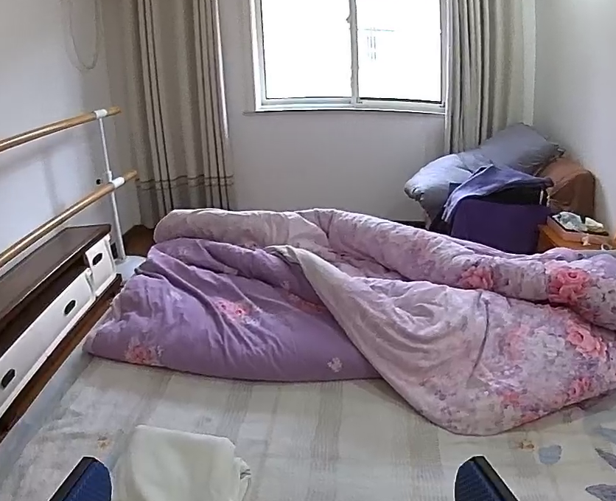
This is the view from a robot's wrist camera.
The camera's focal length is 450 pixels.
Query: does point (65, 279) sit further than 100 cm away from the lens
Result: Yes
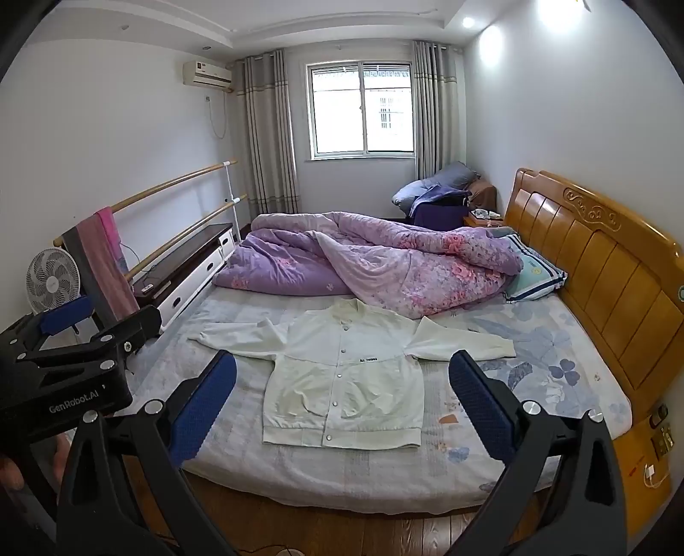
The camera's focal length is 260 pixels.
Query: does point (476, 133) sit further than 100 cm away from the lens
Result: Yes
